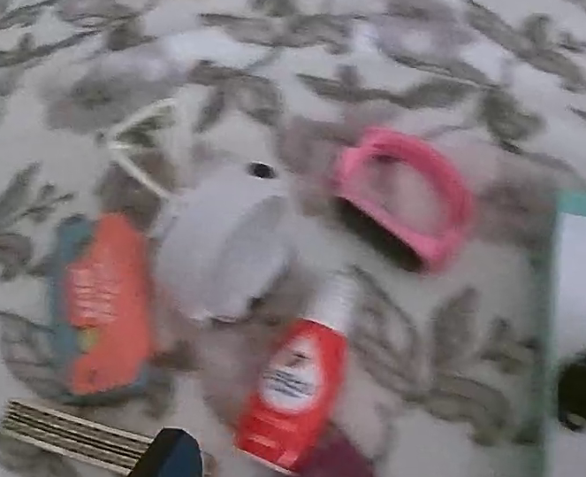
point (581, 6) observed depth:
0.289 m.
point (249, 277) distance to camera:
0.210 m.
point (171, 457) depth from viewpoint:
0.100 m.
